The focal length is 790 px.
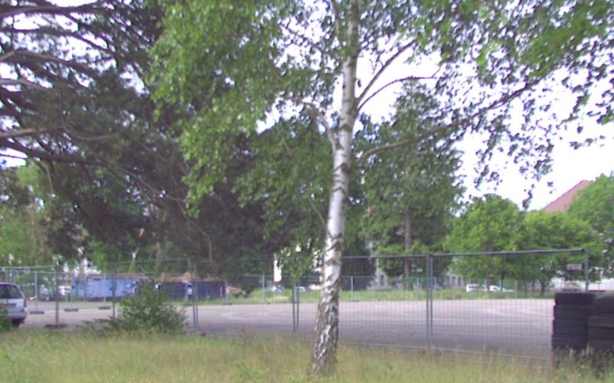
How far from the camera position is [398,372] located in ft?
31.7

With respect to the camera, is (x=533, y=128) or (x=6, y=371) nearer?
(x=6, y=371)

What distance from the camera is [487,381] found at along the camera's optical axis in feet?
31.6

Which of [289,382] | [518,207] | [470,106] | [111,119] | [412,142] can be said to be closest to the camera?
[289,382]

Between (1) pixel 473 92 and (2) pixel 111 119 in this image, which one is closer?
(1) pixel 473 92

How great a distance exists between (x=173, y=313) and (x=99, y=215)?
562cm

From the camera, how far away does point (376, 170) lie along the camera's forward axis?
10925 millimetres

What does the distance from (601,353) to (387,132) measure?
4.37m

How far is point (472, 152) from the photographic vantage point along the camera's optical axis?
10.5m

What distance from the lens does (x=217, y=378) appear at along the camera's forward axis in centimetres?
1051

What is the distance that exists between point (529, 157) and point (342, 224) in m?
2.65

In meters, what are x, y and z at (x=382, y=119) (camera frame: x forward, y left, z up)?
(11.84, -1.11, 1.01)

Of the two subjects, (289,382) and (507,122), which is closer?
(289,382)

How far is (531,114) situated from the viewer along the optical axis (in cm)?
1064

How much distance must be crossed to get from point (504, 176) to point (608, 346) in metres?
3.03

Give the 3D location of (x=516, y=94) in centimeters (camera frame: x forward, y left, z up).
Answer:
(1019, -263, 117)

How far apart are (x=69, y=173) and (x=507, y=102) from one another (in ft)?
50.9

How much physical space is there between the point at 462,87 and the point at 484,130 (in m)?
0.63

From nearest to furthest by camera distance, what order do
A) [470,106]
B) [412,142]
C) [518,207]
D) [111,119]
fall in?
[518,207] → [470,106] → [412,142] → [111,119]

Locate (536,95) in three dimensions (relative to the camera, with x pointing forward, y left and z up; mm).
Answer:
(11289, -3194, 1293)

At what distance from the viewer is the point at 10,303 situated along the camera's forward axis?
23382mm

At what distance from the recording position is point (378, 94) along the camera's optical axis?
10.2m

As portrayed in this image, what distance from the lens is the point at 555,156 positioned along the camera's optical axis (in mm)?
9534
